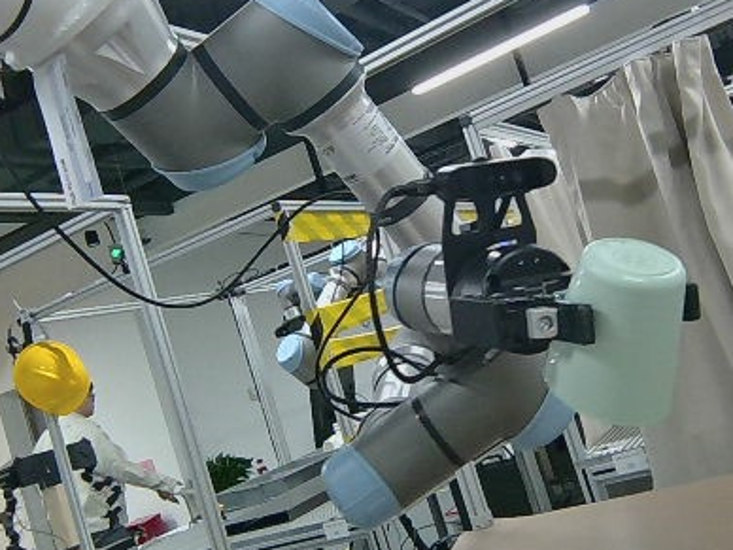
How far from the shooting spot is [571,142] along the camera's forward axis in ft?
6.960

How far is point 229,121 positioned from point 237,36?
0.087 m

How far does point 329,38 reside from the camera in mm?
902

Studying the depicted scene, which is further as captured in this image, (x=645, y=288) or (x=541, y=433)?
(x=541, y=433)

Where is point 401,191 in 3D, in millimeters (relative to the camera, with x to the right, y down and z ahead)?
(26, -61, 643)

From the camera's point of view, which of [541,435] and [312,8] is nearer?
[541,435]

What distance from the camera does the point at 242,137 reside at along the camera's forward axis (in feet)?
3.117

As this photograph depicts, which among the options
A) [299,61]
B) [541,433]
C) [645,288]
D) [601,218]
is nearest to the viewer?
[645,288]

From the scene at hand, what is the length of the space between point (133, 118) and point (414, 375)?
0.419 m

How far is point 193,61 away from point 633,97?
1.351 meters

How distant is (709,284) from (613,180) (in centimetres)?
34.5

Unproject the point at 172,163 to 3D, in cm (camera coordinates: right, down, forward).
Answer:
(-21.0, -12.2, 96.7)

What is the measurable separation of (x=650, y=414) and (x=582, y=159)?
5.554 feet

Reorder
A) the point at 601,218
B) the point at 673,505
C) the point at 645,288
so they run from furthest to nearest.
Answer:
the point at 601,218 > the point at 673,505 > the point at 645,288

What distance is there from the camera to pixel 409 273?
71.5cm

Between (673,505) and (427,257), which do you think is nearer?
(427,257)

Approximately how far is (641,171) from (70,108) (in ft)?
4.966

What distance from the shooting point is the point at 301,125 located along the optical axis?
93.4cm

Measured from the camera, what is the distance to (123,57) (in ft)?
2.856

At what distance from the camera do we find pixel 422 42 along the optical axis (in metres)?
1.639

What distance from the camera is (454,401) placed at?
27.61 inches

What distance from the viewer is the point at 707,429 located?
196.2 centimetres

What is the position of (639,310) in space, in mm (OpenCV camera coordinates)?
(152, 20, 480)
